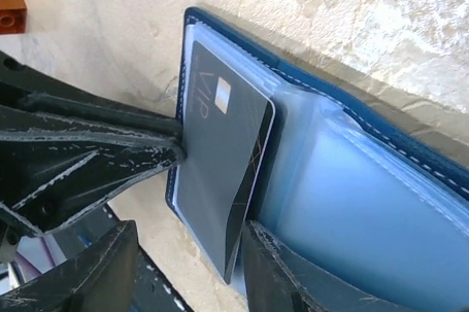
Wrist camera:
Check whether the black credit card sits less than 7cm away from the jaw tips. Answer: yes
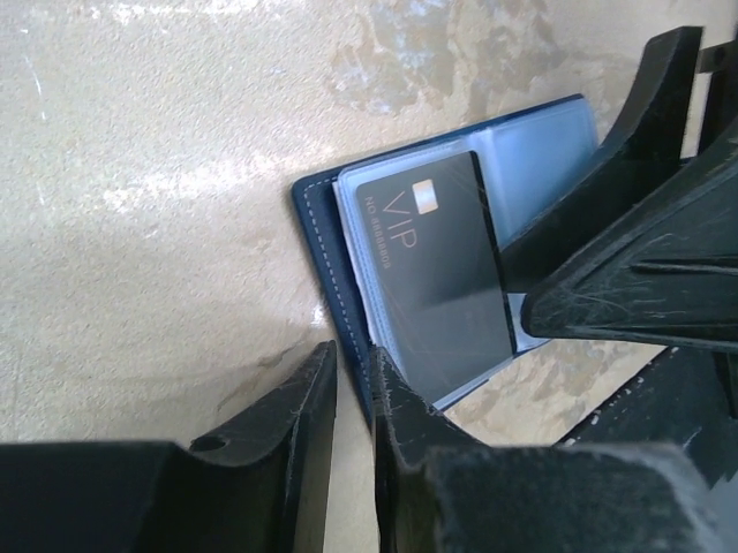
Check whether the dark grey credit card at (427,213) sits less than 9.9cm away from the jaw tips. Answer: yes
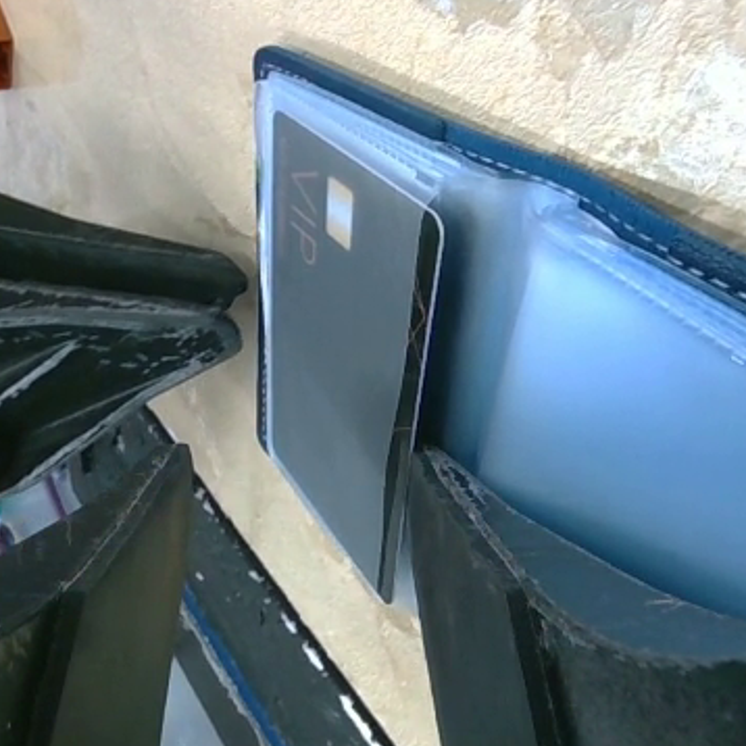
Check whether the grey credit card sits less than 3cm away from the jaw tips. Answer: no
